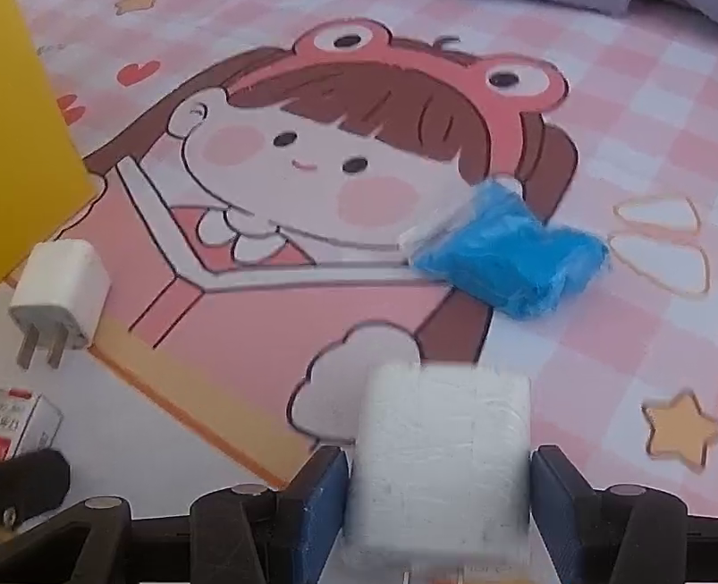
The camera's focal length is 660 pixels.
Comparing the point at [503, 14] with the point at [205, 248], the object at greater depth is the point at [503, 14].
The depth of the point at [268, 97] is 11.9 in.
The range from the camera to the point at [671, 528] is 3.1 in.
As far as I can tell, the point at [207, 123] is 11.6 in from the camera.
From where the picture was taken, the point at [268, 22] is about 13.9 in away.
As far as I can tell, the point at [199, 469] is 7.4 in from the camera.
